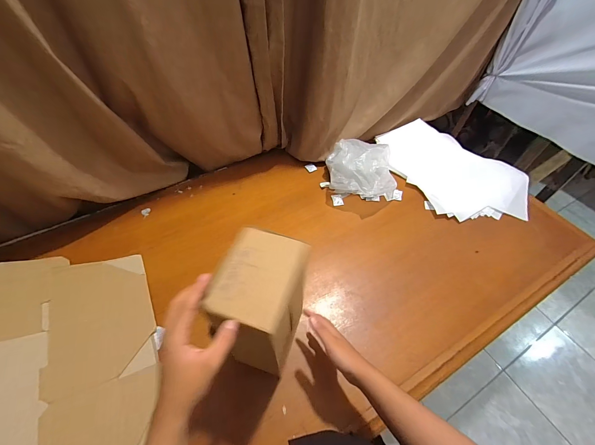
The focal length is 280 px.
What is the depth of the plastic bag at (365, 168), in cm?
79.8
